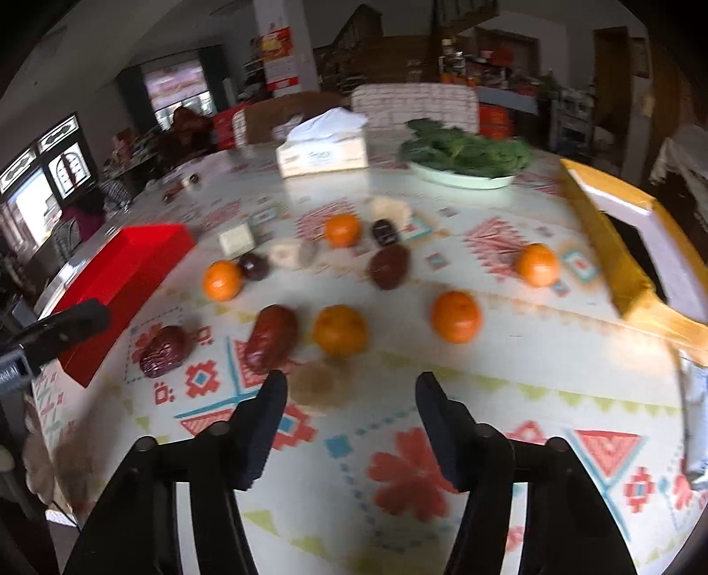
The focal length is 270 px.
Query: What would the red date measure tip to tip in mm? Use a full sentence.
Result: Tip to tip, the red date measures about 47 millimeters.
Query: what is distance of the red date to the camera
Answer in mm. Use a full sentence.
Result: The red date sits 162 millimeters from the camera.
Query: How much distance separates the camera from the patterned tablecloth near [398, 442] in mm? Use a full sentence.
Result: The range from the camera to the patterned tablecloth is 132 millimeters.
